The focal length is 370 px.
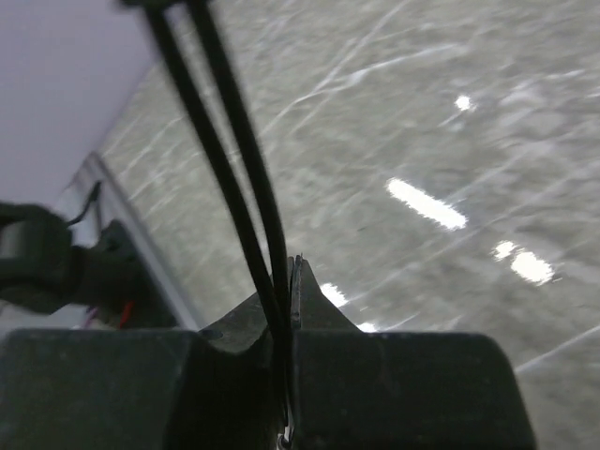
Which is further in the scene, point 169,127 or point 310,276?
point 169,127

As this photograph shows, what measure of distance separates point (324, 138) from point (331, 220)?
8.0 cm

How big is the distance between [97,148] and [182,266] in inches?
13.80

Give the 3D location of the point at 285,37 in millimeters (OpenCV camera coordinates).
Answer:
(-24, -206, 407)

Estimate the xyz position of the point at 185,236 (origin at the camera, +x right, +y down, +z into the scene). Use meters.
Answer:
(-0.132, 0.015, 0.398)

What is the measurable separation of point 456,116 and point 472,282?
0.394 feet

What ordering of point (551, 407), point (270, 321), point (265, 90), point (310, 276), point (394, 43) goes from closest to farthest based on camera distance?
point (270, 321), point (310, 276), point (551, 407), point (394, 43), point (265, 90)

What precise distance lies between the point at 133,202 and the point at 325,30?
319 mm

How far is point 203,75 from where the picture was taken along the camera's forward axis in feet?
1.579

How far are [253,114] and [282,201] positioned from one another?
0.397 ft

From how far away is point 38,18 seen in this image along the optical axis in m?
0.483

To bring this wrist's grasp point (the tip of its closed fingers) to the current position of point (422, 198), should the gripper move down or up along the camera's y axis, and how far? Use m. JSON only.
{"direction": "up", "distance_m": 0.036}

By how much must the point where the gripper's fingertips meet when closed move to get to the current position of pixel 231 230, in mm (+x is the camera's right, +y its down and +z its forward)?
(-69, -11, 211)

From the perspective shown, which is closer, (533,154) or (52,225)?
(533,154)

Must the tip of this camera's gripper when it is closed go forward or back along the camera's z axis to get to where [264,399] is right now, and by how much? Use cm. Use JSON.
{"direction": "back", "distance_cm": 9.1}

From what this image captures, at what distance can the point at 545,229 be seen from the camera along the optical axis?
0.211 m

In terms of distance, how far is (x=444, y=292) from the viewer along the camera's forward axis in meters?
0.231

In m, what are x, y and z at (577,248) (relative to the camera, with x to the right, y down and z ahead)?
(0.148, 0.014, 0.200)

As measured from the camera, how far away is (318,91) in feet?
1.153

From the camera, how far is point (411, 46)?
1.006 feet

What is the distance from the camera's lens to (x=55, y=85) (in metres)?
0.530

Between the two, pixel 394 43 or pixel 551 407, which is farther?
pixel 394 43

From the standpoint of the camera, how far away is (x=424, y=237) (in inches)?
9.84

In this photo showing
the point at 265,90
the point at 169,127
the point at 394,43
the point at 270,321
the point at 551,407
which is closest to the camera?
the point at 270,321

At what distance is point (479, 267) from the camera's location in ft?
0.737

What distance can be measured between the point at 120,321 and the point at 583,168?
17.11 inches

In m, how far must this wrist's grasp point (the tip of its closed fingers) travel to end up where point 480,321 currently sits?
0.132
